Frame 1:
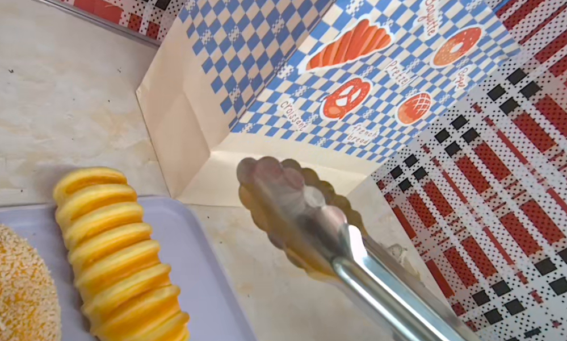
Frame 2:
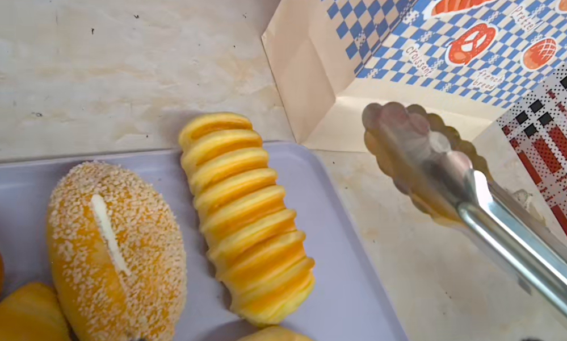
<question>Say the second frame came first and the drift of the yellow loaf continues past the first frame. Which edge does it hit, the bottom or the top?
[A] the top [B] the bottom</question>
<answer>B</answer>
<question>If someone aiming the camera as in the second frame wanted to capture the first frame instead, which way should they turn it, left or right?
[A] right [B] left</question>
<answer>A</answer>
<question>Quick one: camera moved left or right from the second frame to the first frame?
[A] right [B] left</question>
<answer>A</answer>
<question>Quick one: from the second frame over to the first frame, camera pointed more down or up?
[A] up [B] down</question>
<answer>A</answer>
